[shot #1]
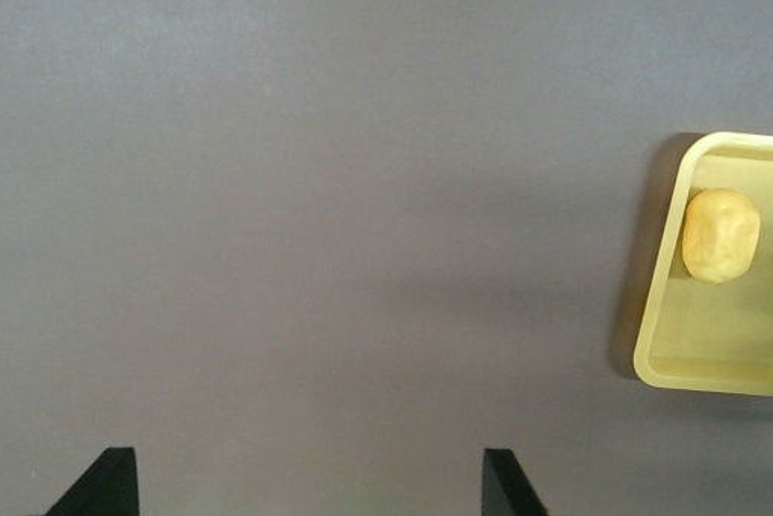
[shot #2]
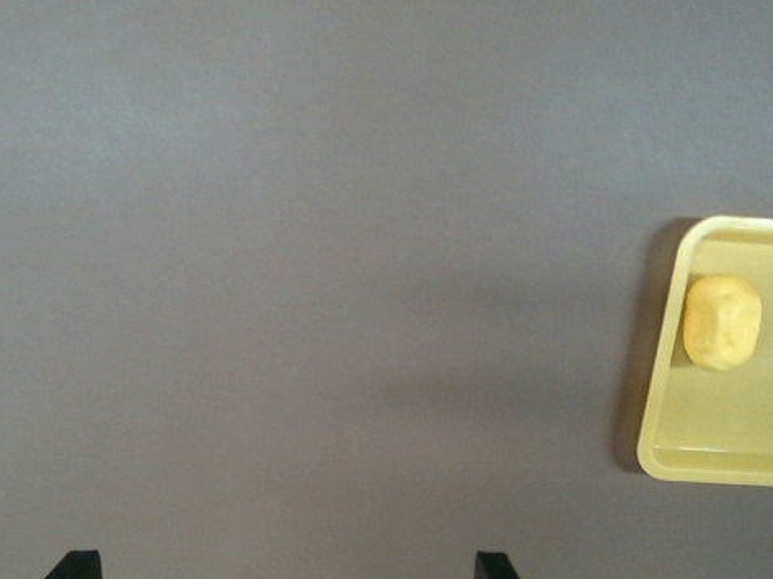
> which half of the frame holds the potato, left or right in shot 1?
Right.
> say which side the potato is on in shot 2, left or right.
Right.
